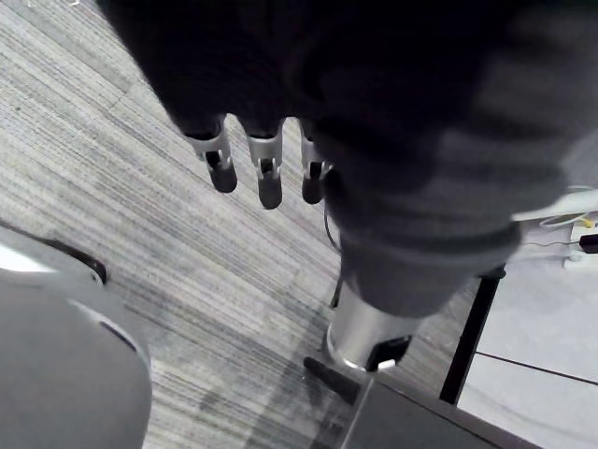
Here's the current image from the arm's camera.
* **the spot at (277,104) vs the spot at (101,251) nearer:** the spot at (277,104)
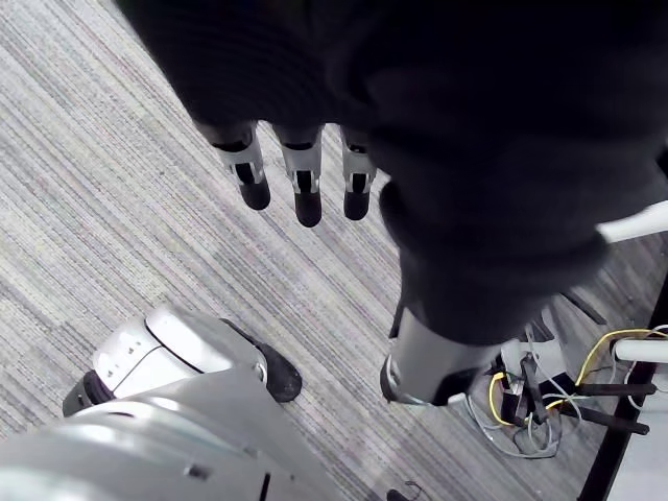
* **the spot at (375,402) vs the spot at (134,332) nearer:** the spot at (134,332)
